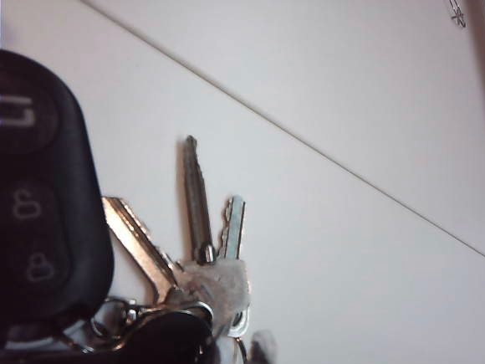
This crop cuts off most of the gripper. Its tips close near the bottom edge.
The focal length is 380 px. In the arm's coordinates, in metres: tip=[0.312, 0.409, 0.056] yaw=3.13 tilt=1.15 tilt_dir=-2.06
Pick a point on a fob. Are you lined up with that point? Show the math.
Fob: pixel (69, 279)
Spot straight below the gripper: (207, 347)
Error right in the image ≈ -0.036 m
Error up in the image ≈ 0.014 m
Image right, in the arm's axes = (cos(yaw), sin(yaw)) = (cos(3.13), sin(3.13)) = (-1.000, 0.012)
Image up, in the arm's axes = (-sin(yaw), cos(yaw)) = (-0.012, -1.000)
Move = error right × image right + error up × image up = -0.036 × (-1.000, 0.012) + 0.014 × (-0.012, -1.000) = (0.036, -0.014) m
New position = tip + move = (0.312, 0.409) + (0.036, -0.014) = (0.348, 0.395) m
Length of the move = √(0.036² + (-0.014)²) = 0.039 m
Lined up (within 0.02 m)? 0.039 ≥ 0.02, so no
